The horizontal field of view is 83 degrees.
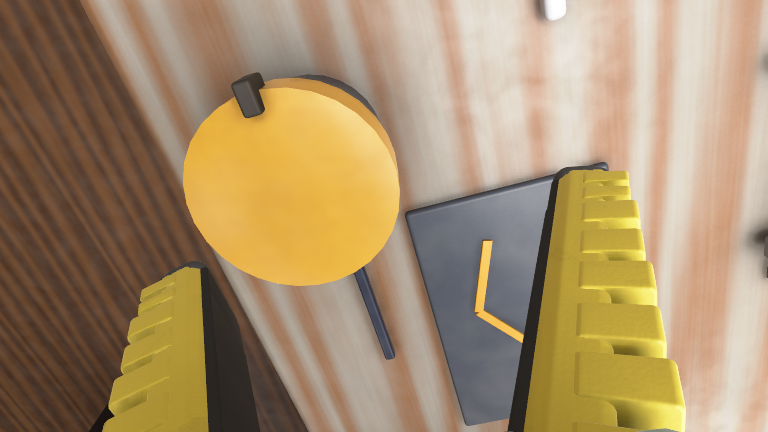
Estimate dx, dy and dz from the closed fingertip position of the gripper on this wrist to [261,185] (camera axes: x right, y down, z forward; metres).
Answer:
(-0.066, -0.029, 0.098)

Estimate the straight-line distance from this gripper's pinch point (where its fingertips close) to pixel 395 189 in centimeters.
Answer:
10.6

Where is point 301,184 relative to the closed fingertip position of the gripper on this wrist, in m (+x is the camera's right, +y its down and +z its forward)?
(-0.044, -0.029, 0.098)

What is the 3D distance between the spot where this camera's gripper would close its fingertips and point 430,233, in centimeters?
21.8

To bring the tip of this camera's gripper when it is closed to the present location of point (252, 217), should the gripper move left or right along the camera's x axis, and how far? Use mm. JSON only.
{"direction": "left", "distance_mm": 74}

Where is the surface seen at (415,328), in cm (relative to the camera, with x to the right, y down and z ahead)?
(2.9, 10.5, 40.9)

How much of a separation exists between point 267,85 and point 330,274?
114 millimetres

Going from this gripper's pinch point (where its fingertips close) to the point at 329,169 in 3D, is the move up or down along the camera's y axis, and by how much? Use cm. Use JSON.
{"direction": "up", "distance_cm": 3.7}

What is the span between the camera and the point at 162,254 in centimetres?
124.0

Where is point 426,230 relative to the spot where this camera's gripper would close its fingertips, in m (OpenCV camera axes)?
(0.035, -0.001, 0.213)

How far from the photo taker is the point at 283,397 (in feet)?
4.912

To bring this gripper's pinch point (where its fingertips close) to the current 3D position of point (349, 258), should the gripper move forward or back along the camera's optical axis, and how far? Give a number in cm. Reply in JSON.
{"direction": "forward", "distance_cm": 12.0}

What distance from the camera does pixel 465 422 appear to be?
45.6 centimetres

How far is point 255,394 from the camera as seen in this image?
149.0cm

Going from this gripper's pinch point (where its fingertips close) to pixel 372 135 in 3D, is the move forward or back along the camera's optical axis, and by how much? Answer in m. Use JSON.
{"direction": "forward", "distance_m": 0.088}

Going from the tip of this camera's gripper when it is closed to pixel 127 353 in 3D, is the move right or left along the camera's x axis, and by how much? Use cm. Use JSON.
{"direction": "left", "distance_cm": 5.9}

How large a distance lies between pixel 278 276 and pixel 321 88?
114mm

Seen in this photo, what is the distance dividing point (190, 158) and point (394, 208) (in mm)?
113

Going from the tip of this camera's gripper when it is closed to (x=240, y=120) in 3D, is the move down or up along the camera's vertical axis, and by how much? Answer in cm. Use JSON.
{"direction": "up", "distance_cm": 6.1}

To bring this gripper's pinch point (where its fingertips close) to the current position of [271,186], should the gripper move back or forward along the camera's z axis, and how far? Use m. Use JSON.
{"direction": "forward", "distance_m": 0.098}
